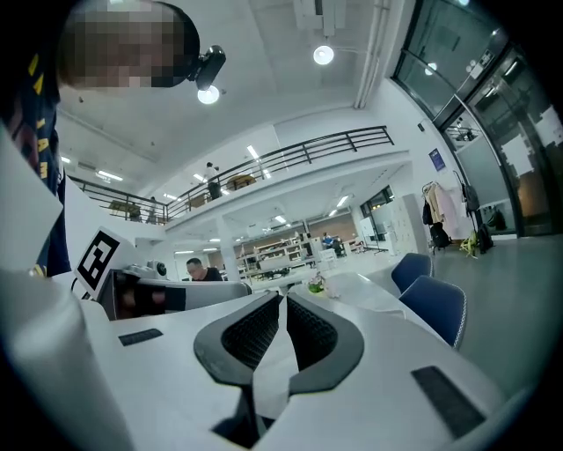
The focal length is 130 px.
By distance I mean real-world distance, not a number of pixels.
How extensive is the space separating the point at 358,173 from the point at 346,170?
0.48 metres

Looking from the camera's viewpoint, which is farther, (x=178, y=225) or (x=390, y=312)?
(x=178, y=225)

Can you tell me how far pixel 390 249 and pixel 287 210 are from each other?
4020 mm

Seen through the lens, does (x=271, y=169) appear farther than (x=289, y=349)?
Yes

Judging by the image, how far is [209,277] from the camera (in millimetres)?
1498

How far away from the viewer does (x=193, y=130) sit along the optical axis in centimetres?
323.5

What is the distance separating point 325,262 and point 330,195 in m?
2.68

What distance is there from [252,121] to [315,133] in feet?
6.36

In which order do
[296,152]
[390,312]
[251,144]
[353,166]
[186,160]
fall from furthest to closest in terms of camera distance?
[251,144] > [186,160] > [296,152] > [353,166] > [390,312]

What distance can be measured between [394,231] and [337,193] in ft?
7.79

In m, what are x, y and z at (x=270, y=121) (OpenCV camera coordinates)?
(-0.356, -3.256, 3.388)

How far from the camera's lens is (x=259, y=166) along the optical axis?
3.39 meters

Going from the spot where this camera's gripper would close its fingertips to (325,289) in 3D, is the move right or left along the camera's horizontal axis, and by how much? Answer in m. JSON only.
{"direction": "right", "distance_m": 0.268}

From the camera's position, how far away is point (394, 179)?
3385 mm

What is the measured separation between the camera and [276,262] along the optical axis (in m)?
2.97

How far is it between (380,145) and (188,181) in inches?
302.63

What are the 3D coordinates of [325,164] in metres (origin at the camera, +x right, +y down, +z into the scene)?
(0.972, -1.482, 2.775)

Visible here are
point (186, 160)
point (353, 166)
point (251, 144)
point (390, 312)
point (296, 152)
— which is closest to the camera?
point (390, 312)

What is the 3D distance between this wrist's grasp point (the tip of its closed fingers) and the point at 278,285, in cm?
329.6

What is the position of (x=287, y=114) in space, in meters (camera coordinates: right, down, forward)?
(0.149, -3.463, 3.299)

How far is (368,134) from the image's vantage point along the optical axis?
2.92 metres

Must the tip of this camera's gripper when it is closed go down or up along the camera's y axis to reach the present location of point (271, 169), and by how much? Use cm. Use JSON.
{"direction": "up", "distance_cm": 166.3}

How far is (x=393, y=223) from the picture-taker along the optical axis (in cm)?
352.9

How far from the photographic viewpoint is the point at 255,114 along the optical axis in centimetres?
323.9

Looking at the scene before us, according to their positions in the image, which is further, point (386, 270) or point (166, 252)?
point (166, 252)

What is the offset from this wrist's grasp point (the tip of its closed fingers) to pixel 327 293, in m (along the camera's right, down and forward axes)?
(0.283, 0.338, 0.637)

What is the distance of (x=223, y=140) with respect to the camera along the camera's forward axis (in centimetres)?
354.4
